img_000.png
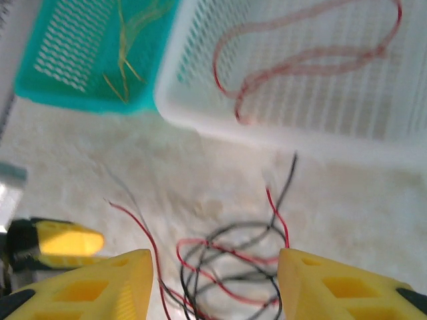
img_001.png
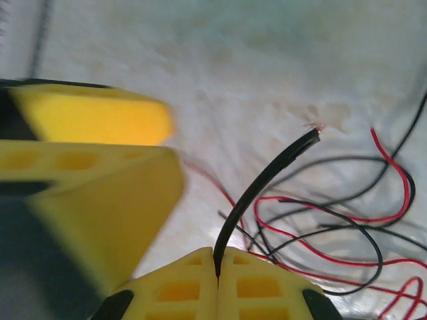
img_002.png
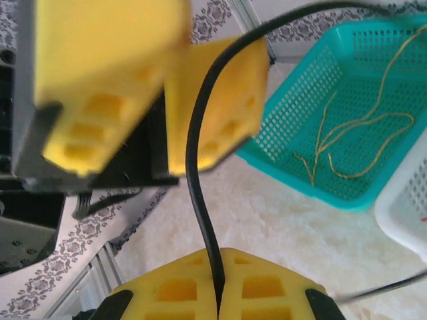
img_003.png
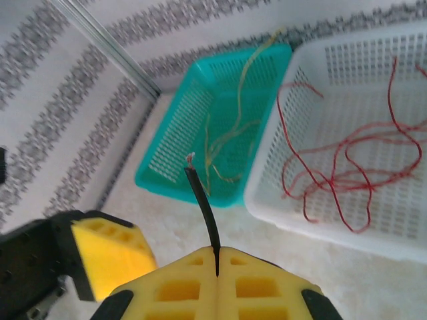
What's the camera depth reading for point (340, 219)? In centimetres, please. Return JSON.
{"value_cm": 40.8}
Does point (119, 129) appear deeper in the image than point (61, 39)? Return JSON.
{"value": true}
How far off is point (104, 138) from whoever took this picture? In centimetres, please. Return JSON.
{"value_cm": 79.5}
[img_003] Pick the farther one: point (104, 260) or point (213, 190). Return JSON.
{"value": "point (213, 190)"}
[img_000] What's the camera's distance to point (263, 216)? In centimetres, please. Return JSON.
{"value_cm": 30.2}
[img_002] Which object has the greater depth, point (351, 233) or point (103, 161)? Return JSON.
{"value": "point (351, 233)"}
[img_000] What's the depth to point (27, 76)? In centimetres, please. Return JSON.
{"value_cm": 38.4}
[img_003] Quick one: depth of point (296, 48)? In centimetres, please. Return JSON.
{"value_cm": 57.0}
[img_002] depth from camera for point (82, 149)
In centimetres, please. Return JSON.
{"value_cm": 7.6}
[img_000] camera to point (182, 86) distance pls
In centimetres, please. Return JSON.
{"value_cm": 28.0}
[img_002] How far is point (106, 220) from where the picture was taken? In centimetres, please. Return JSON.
{"value_cm": 71.5}
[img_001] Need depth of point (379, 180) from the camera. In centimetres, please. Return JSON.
{"value_cm": 23.0}
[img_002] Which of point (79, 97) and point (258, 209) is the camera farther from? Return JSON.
{"value": "point (258, 209)"}
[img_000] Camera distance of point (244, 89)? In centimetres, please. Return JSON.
{"value_cm": 33.6}
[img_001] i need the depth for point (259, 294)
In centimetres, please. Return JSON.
{"value_cm": 7.2}
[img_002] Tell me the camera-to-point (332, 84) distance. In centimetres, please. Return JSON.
{"value_cm": 56.2}
